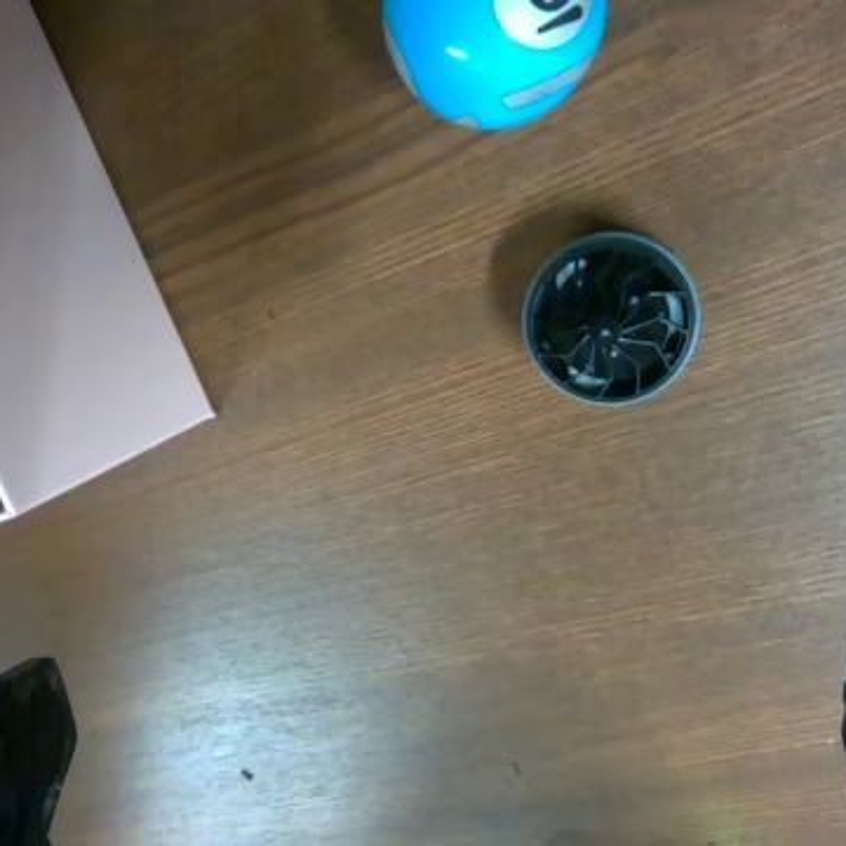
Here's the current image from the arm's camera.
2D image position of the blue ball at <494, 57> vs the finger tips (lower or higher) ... Higher
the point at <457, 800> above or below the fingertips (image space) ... Below
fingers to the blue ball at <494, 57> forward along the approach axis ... 14 centimetres
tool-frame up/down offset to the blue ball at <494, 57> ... Up by 7 centimetres
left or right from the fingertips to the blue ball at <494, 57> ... Right
